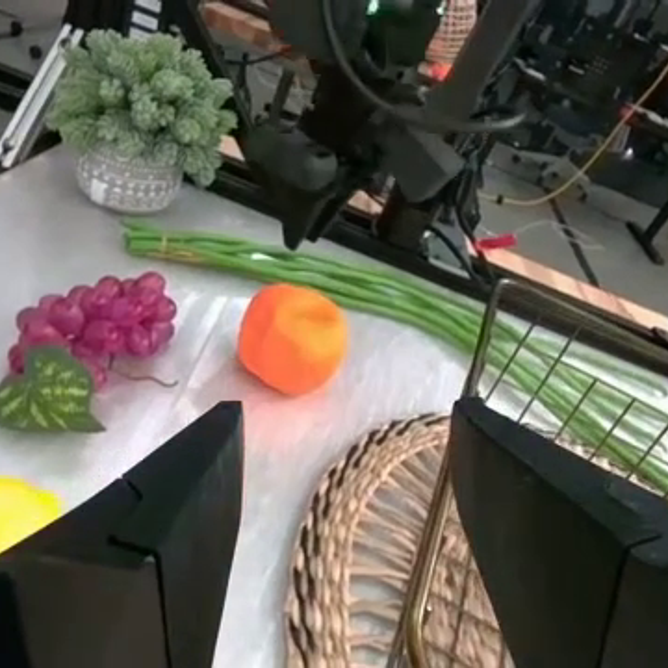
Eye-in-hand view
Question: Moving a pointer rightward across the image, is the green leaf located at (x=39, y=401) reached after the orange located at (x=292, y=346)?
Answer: no

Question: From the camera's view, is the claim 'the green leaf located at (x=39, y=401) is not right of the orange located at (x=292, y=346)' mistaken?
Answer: no

